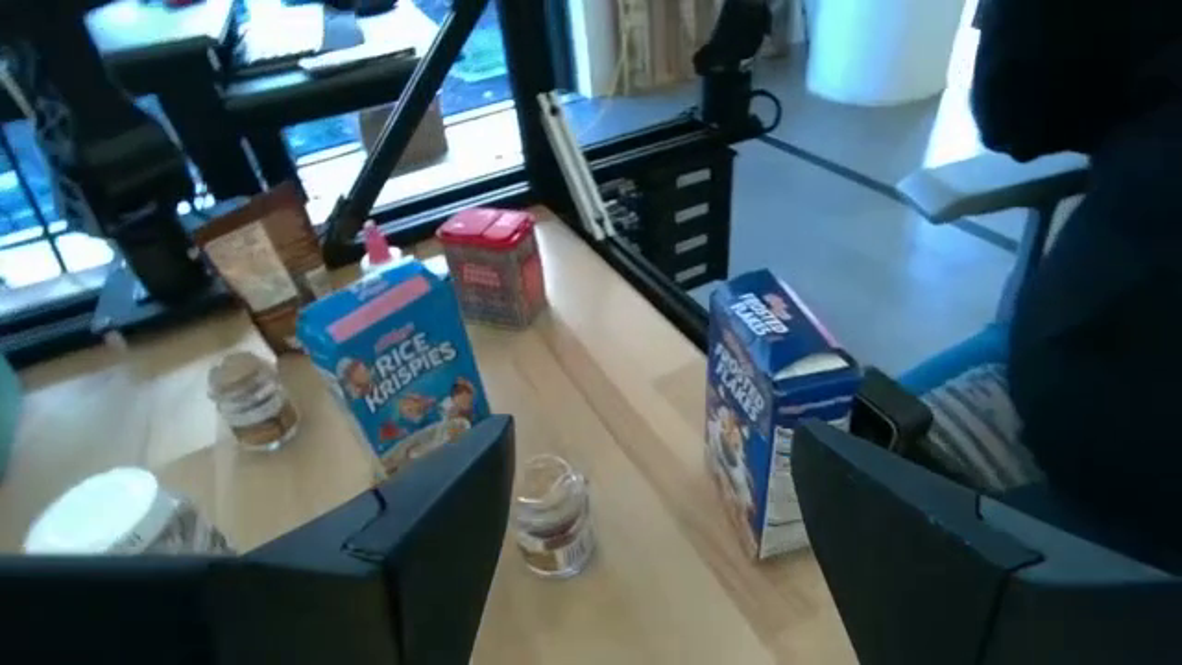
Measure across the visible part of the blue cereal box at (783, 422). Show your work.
Physical span: about 13.4 cm
Edge pixels: (783, 281), (783, 551)
Apparent span = 551 - 281 = 270 px
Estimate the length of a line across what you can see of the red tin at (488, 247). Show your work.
Physical span: about 9.2 cm
Edge pixels: (480, 207), (504, 323)
Apparent span = sqrt((504 - 480)^2 + (323 - 207)^2) = 118 px
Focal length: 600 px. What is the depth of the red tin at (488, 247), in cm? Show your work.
Depth = focal length * physical span / apparent span = 600 * 9.2 / 118 = 46.8 cm
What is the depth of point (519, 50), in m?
0.553
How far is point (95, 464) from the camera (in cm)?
40.7
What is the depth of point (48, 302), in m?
0.541
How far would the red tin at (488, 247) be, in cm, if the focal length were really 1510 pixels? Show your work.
Depth = focal length * physical span / apparent span = 1510 * 9.2 / 118 = 117.7 cm
